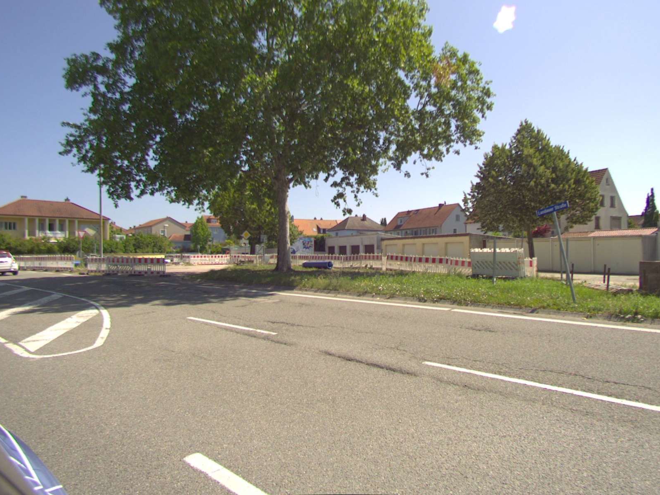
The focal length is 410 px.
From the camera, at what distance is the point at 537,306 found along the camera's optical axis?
345 inches

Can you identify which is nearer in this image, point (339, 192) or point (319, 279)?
point (319, 279)

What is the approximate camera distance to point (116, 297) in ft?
44.8

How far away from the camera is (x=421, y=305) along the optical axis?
9.84 metres

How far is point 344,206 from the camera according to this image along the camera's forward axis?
22.9 meters

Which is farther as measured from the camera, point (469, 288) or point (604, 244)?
point (604, 244)

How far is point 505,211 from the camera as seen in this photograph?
77.1 ft

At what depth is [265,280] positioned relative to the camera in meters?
16.4

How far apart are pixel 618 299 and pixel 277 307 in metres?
7.62

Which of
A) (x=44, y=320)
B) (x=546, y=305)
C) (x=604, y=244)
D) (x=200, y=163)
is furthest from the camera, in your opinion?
(x=604, y=244)

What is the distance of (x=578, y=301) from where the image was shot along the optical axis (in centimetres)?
865

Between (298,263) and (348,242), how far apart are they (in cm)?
2008

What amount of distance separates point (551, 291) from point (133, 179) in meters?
20.4

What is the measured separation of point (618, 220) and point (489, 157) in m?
39.3

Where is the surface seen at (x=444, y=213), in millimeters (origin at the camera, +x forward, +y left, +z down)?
(73465, -20758, -5876)

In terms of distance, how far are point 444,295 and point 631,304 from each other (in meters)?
3.99

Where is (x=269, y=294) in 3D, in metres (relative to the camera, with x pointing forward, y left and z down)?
(13.31, 1.92, 1.47)

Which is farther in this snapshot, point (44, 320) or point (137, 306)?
point (137, 306)

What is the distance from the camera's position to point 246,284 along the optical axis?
16.9 m

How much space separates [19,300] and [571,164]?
23.7 meters

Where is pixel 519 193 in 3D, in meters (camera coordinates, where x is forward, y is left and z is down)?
(25.22, -11.88, -3.27)

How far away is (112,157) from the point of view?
18620mm

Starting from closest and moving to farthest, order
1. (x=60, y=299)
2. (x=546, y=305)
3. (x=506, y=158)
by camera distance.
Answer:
(x=546, y=305)
(x=60, y=299)
(x=506, y=158)
